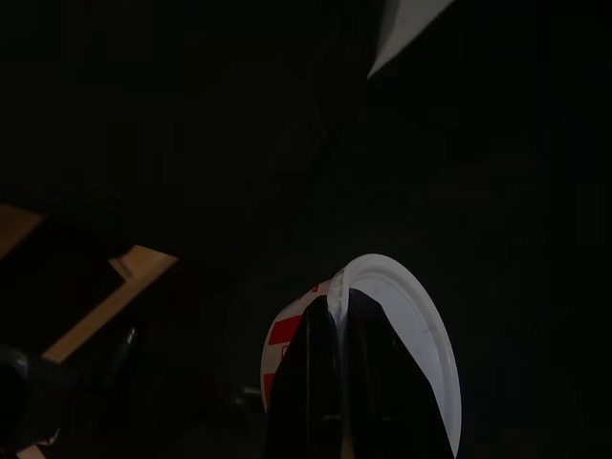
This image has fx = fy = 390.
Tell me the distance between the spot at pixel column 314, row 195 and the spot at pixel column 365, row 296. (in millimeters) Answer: 459 mm
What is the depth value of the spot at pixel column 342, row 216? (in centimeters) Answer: 54.6 cm
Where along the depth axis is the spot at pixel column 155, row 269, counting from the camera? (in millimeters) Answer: 555 mm
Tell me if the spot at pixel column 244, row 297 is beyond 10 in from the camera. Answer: yes
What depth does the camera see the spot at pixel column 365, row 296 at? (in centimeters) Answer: 10.1 cm
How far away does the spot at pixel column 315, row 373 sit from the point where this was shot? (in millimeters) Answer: 75 mm
